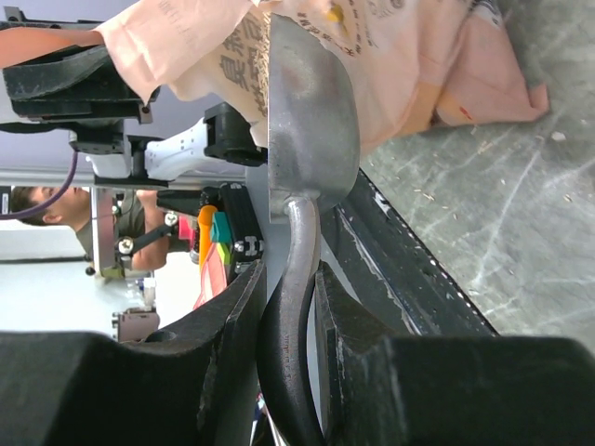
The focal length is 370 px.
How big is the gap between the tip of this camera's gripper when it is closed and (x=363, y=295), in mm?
287

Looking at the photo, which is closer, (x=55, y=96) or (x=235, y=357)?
(x=235, y=357)

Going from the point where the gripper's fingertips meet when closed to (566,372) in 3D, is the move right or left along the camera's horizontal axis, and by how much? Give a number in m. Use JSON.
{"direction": "right", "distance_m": 0.028}

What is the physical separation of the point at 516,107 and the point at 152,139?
1.871 feet

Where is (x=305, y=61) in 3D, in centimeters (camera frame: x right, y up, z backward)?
(0.0, 6.5, -14.7)

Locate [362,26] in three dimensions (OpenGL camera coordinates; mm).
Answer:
(33, 112, -208)

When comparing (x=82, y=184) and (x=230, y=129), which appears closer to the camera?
(x=230, y=129)

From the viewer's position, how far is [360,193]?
1.428 feet

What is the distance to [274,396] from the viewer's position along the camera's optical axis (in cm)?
10.3

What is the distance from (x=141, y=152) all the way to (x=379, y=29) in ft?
1.76

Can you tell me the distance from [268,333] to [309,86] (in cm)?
9.5

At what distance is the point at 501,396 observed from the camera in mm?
30

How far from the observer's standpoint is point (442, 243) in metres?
0.32

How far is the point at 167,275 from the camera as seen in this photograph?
2.42 metres

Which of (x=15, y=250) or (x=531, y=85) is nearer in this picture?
(x=531, y=85)

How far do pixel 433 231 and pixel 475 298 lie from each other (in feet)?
0.23

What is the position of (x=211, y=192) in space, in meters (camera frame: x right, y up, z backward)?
(-0.215, 0.067, -0.849)

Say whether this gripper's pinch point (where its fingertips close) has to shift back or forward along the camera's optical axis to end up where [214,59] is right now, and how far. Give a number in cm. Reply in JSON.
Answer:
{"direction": "forward", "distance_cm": 8.0}

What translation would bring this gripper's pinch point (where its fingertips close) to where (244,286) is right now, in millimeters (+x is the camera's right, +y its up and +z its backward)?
(-12, -1, 41)

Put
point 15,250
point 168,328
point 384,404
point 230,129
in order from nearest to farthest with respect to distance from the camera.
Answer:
point 384,404 < point 168,328 < point 230,129 < point 15,250

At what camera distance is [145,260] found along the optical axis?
1.43 meters

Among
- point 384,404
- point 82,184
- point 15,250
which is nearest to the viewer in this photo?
point 384,404

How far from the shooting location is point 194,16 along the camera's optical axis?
0.682ft

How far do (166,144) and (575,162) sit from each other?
1.769 feet

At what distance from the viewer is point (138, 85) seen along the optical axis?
21.3 centimetres

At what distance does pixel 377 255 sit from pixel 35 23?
1.151 ft

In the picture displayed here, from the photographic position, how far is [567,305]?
223 mm
